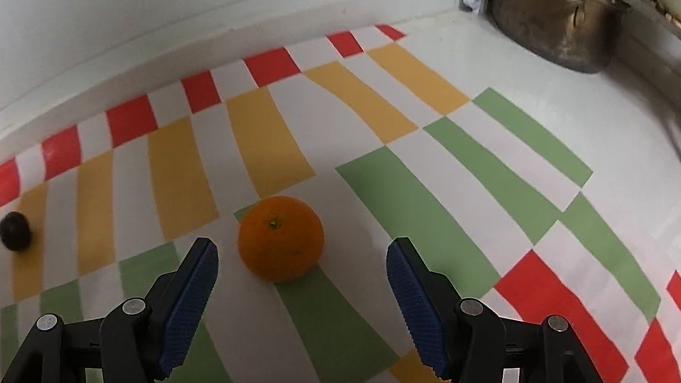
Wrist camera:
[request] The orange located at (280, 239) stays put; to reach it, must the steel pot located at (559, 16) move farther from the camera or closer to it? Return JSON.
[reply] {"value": "closer"}
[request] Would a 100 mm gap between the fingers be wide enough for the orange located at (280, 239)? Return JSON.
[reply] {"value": true}
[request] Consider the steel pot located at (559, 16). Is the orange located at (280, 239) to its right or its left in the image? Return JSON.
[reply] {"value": "left"}
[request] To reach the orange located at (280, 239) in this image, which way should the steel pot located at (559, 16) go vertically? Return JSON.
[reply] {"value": "down"}
